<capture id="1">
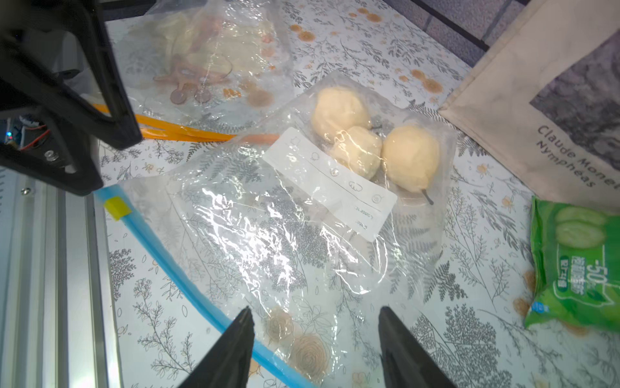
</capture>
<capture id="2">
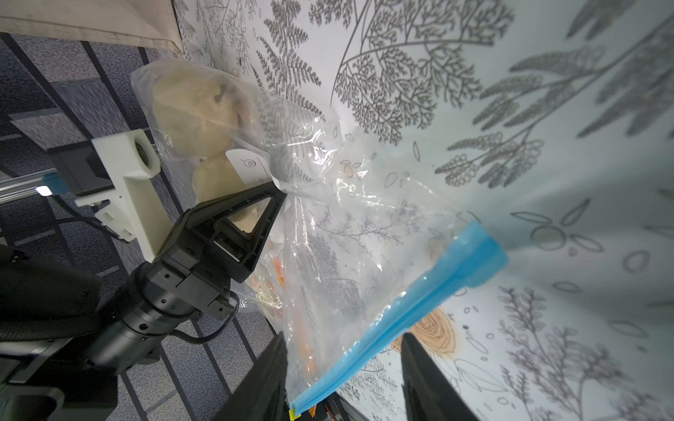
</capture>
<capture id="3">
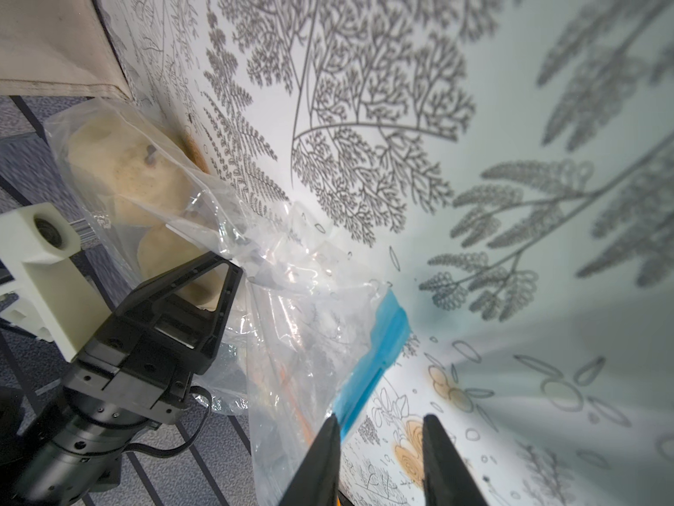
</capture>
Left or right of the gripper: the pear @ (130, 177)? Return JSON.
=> {"estimate": "left"}
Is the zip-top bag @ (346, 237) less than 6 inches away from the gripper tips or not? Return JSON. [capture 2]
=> {"estimate": true}
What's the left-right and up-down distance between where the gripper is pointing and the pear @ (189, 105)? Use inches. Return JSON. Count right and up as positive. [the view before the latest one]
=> {"right_in": -5.3, "up_in": 2.9}
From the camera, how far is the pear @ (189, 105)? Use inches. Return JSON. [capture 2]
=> {"estimate_in": 8.1}
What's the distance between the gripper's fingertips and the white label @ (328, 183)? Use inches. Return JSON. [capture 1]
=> {"estimate_in": 8.7}
